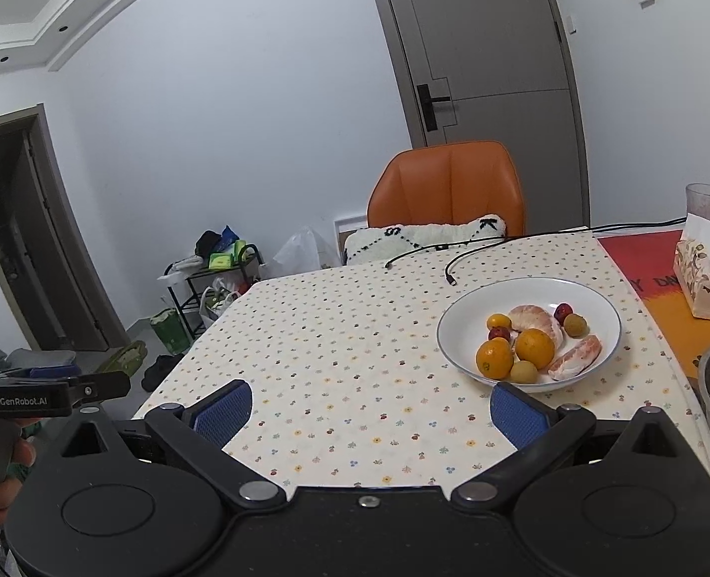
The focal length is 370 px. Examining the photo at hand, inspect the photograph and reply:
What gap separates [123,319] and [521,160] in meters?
2.960

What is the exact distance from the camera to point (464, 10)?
1.372 meters

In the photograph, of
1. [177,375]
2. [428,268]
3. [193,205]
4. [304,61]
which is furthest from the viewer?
[193,205]

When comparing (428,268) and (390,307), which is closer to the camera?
(390,307)

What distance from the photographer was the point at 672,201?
85.1 centimetres

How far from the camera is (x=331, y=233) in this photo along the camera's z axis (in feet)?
6.682

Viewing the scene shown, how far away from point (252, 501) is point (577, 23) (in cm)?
189.7

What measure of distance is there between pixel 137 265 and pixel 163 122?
1100 mm

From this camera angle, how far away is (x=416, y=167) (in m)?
1.077

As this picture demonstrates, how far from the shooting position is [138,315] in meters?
2.688

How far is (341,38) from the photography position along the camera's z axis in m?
1.565

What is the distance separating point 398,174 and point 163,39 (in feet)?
6.030

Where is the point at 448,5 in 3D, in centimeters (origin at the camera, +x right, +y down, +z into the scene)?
(43.3, -136.7, 137.5)

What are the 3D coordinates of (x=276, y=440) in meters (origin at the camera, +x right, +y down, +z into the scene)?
(-0.084, 0.161, 0.370)

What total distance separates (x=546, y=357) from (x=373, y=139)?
1673mm

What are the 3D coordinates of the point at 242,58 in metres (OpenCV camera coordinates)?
(-0.620, -1.245, 1.687)

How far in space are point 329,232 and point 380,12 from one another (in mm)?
1217

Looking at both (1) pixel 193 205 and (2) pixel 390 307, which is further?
(1) pixel 193 205

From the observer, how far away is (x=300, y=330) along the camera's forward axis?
575 mm

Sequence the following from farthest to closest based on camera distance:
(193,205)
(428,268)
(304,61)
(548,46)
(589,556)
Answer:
(193,205) → (304,61) → (548,46) → (428,268) → (589,556)

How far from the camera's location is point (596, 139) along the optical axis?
53.54 inches

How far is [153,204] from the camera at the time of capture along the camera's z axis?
7.225ft

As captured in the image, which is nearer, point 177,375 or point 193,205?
point 177,375
